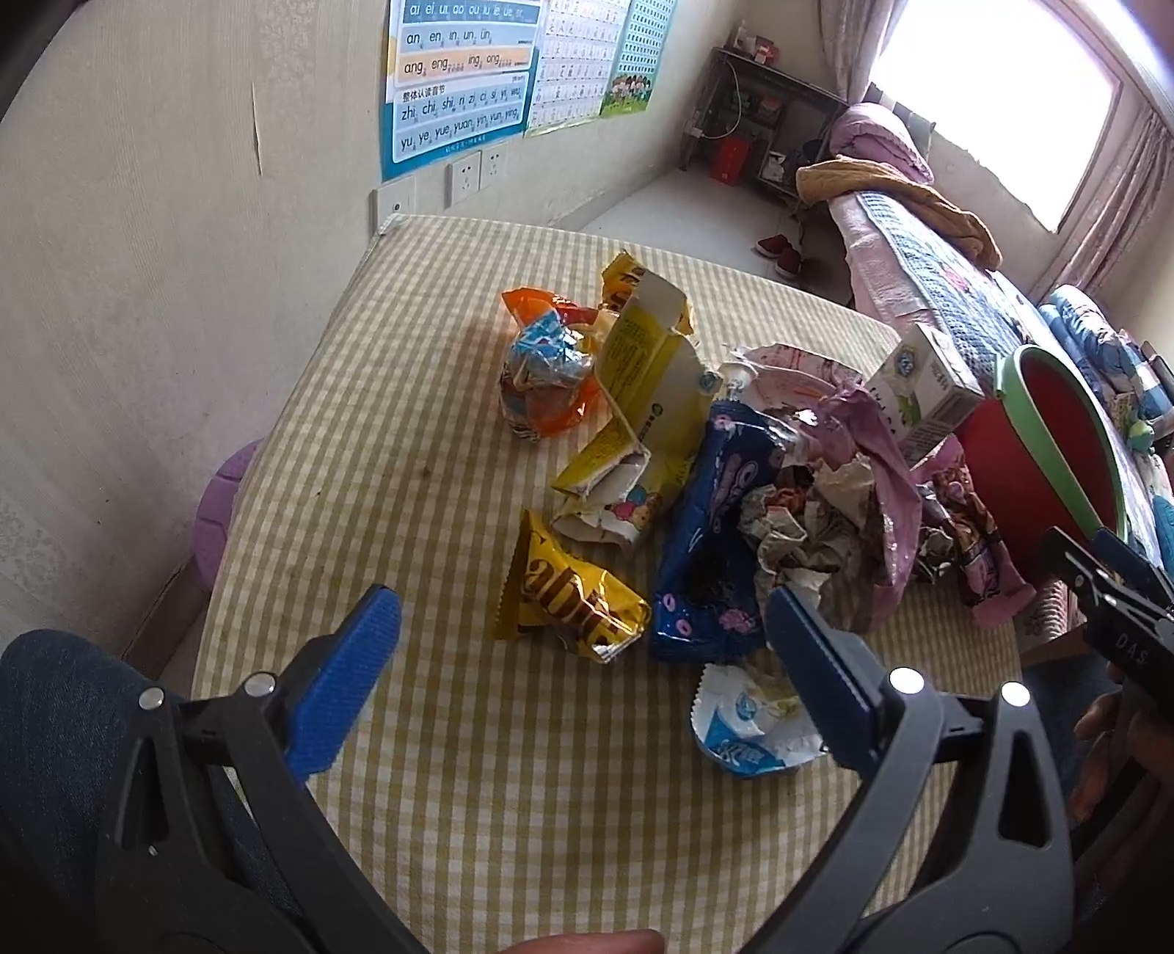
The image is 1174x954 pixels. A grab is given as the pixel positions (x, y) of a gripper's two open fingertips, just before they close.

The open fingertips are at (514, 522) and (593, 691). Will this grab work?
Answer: Yes

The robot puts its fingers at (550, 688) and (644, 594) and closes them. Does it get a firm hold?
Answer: Yes

